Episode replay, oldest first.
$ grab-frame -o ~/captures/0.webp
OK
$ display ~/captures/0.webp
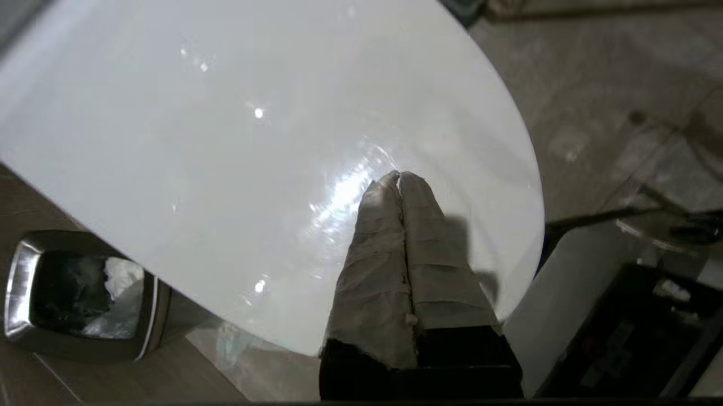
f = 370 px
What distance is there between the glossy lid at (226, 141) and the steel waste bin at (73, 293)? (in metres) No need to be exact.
Around 0.48 m
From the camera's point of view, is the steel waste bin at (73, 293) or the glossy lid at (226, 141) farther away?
The steel waste bin
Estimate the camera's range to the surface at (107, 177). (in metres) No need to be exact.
Around 0.35 m
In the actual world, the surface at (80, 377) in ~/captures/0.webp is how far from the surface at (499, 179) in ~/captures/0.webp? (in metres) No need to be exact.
Around 0.69 m
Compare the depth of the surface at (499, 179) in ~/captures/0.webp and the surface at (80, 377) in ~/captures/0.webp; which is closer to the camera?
The surface at (499, 179) in ~/captures/0.webp
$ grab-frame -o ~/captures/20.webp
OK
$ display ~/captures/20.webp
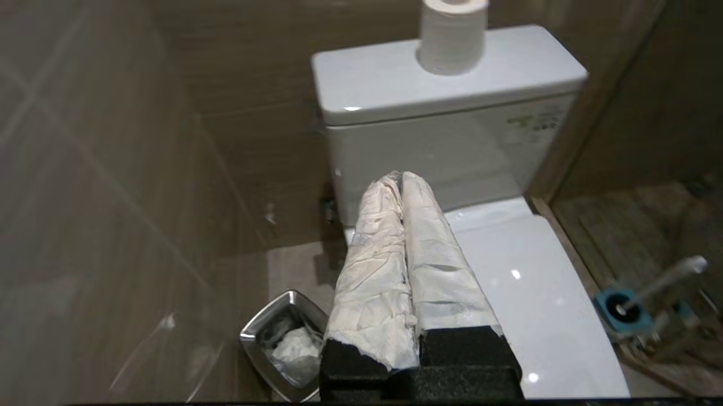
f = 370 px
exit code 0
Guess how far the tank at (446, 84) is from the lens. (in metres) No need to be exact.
Around 0.56 m
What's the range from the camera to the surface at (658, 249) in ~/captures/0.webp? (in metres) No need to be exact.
Around 0.50 m
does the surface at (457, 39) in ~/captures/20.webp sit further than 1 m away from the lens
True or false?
False
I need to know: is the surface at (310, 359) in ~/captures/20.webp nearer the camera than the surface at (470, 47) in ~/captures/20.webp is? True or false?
False
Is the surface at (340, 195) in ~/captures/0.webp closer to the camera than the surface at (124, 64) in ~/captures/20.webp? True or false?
True
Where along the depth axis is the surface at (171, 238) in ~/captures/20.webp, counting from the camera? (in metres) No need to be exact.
Around 0.57 m
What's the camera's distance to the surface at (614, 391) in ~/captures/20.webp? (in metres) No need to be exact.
Around 0.56 m
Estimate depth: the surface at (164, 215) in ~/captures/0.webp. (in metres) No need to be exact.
Around 0.35 m
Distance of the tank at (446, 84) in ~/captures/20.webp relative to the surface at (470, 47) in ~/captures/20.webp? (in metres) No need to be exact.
Around 0.06 m
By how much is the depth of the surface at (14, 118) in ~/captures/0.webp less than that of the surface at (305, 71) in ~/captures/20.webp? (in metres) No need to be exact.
0.38 m
